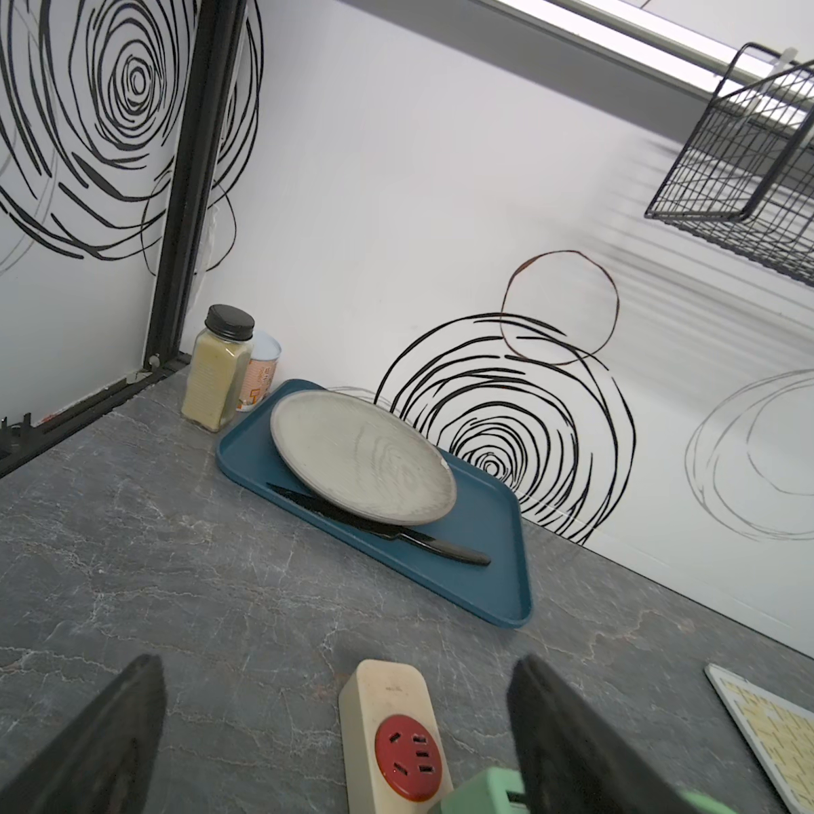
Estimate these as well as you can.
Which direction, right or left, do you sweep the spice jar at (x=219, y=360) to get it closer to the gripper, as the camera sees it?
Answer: right
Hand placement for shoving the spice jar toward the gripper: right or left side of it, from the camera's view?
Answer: left
